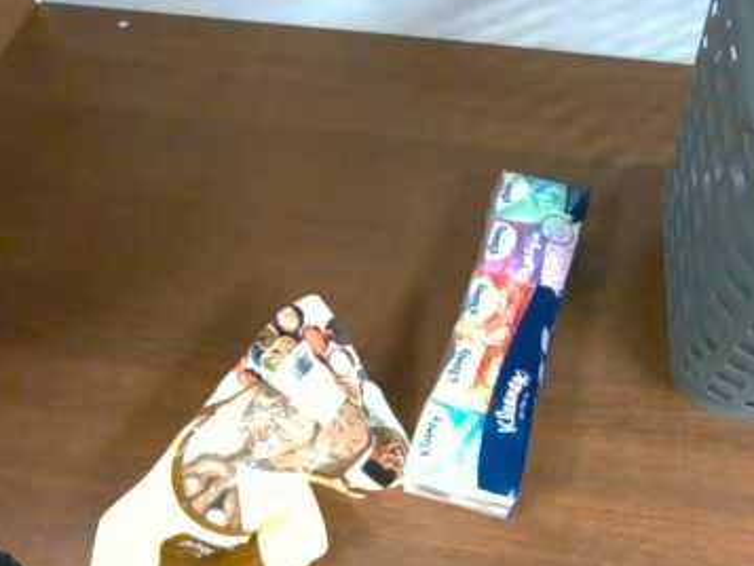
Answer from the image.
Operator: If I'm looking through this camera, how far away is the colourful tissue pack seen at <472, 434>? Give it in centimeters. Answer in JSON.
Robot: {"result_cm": 44.0}
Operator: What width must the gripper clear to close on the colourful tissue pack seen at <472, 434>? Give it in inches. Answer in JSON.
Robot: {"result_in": 2.5}
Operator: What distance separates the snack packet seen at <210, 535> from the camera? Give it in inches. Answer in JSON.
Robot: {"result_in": 16.7}
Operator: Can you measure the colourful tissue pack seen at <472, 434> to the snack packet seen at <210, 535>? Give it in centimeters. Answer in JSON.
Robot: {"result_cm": 17.4}
